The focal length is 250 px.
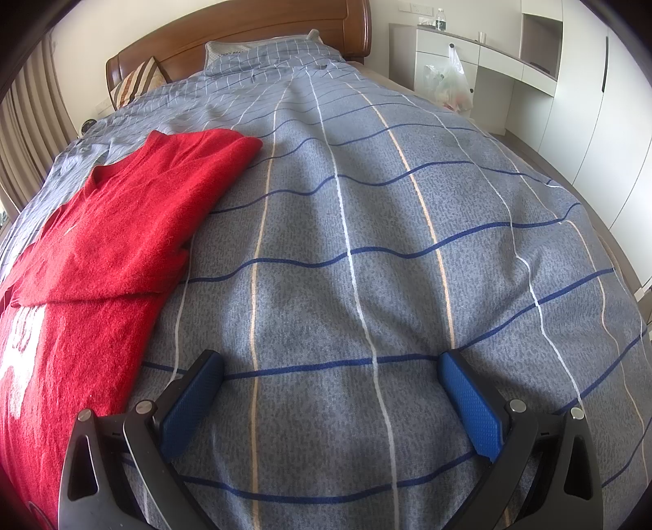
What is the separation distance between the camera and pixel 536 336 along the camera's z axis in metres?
0.078

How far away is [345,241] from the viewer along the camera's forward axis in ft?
0.378

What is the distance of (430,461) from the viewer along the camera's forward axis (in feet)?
0.211

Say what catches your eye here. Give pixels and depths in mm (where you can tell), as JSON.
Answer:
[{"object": "grey-blue checked blanket", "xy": [407, 228], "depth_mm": 115}, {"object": "hanging plastic bag", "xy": [448, 82], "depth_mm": 911}, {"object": "sweater", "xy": [82, 285]}]

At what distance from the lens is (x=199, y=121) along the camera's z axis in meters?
0.293

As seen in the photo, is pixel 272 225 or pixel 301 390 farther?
pixel 272 225

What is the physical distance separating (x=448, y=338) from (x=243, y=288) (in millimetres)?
88

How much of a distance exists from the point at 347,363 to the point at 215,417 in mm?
54

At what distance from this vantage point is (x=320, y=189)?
14.2 centimetres

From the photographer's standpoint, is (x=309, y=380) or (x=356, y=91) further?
(x=356, y=91)

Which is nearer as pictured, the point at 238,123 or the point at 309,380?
the point at 309,380

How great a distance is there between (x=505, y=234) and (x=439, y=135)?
0.307ft

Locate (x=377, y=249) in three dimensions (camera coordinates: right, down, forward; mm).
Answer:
(21, -14, 109)

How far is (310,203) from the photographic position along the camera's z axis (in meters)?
0.142

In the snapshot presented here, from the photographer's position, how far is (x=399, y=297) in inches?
3.81

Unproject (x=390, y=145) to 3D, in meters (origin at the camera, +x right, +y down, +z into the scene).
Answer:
(0.041, -0.090, 0.148)

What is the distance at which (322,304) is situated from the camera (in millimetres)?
102

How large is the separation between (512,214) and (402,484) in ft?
0.457
